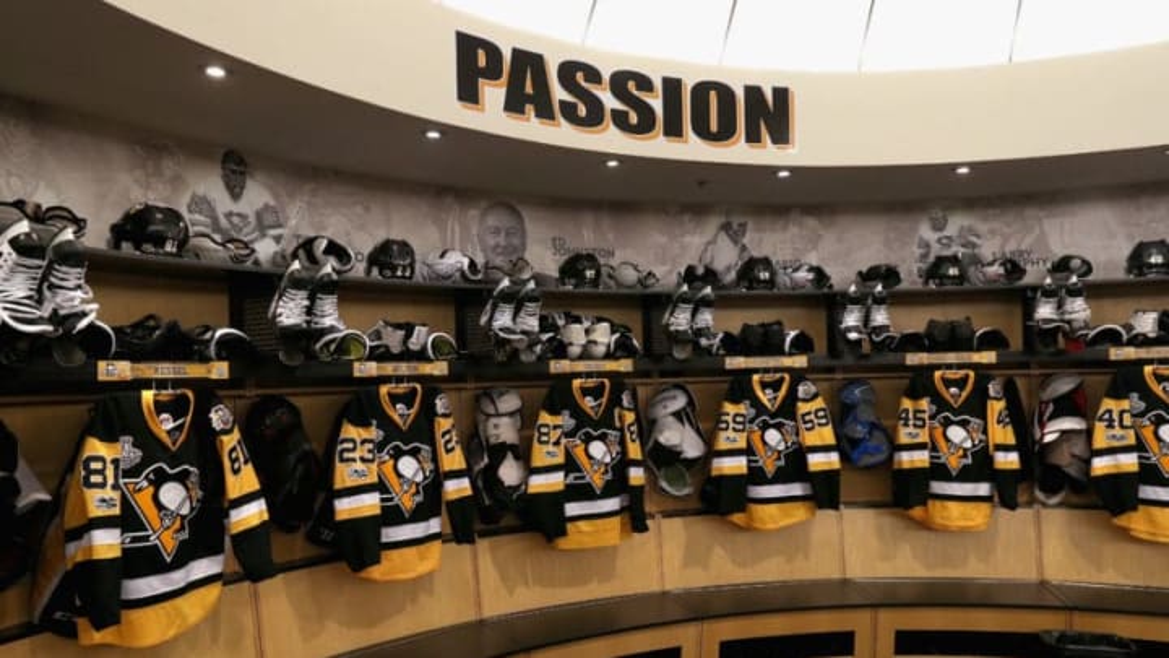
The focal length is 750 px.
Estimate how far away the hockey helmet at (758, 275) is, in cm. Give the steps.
Opposite edges: (736, 273), (777, 273)
Physical size ≈ 22.9 cm
Size in pixels = 777 - 736 = 41 px
Depth = focal length · physical size / size in pixels = 750 · 22.9 / 41 = 418.9 cm
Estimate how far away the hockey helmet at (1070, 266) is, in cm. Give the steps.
Opposite edges: (1047, 270), (1093, 268)
Physical size ≈ 25.3 cm
Size in pixels = √((1093 - 1047)² + (270 - 268)²) = 46 px
Depth = focal length · physical size / size in pixels = 750 · 25.3 / 46 = 412.5 cm
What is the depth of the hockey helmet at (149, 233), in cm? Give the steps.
Opposite edges: (111, 224), (190, 235)
Physical size ≈ 28.1 cm
Size in pixels = √((190 - 111)² + (235 - 224)²) = 80 px
Depth = focal length · physical size / size in pixels = 750 · 28.1 / 80 = 263.4 cm
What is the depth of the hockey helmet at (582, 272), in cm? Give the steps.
Opposite edges: (558, 270), (602, 270)
Physical size ≈ 22.9 cm
Size in pixels = 602 - 558 = 44 px
Depth = focal length · physical size / size in pixels = 750 · 22.9 / 44 = 390.3 cm
